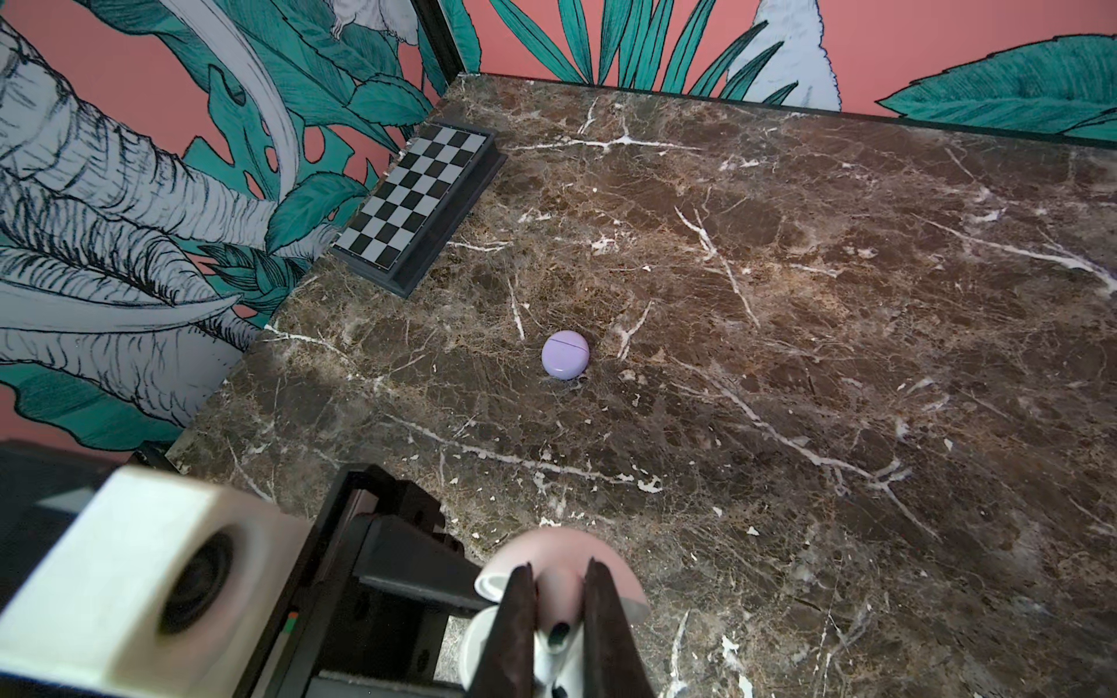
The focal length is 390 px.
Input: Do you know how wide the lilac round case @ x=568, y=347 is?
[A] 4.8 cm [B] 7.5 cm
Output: A
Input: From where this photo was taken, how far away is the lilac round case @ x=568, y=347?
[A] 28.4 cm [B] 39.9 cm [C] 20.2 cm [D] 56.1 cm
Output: B
